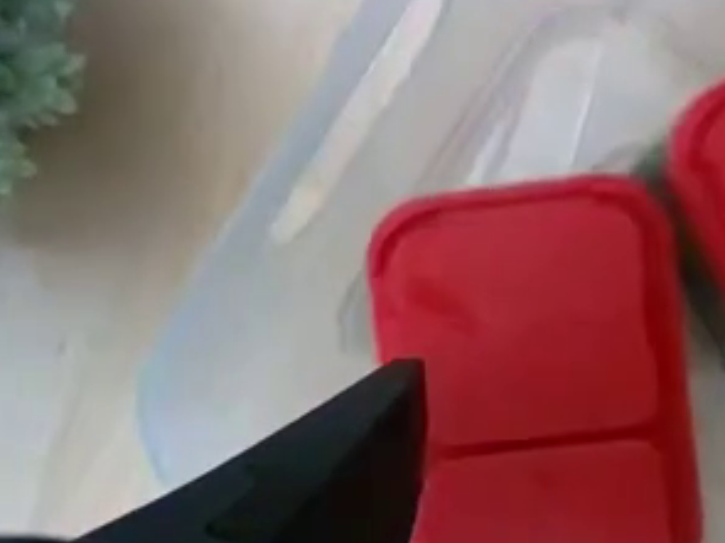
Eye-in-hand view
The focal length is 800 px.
[request] Give the depth of the spot at pixel (721,416) relative to the camera. (in cm) No need to be exact. Tell me briefly.
[reply] Looks like 20 centimetres.
[request] Can you measure the spot at pixel (428,325) to the spot at pixel (541,146), in cm? No need to be exact. Tell me briefly.
[reply] About 9 centimetres apart.
[request] depth from camera for the spot at pixel (352,97)
(in cm) No need to be exact. Tell me briefly.
[reply] 21 centimetres.
[request] By what amount is the spot at pixel (465,185) deeper than the spot at pixel (443,200), in cm? No need to be exact. Tell me briefly.
[reply] About 8 centimetres further away.
[request] Work out how far the spot at pixel (721,416) is from the spot at pixel (468,224). (in cm) No need to be exact. Tell me briefly.
[reply] Somewhere around 12 centimetres.
[request] Can you see whether the spot at pixel (428,325) or the spot at pixel (541,146) is farther from the camera? Tell me briefly.
[reply] Farther: the spot at pixel (541,146)
[request] does the camera sit more than 24 centimetres from the spot at pixel (468,224)
[reply] nope
[request] Kindly provide the distance between the spot at pixel (352,97) and the spot at pixel (465,185). (in cm) No need to be exact. Tell me briefly.
[reply] I'd say 4 centimetres.
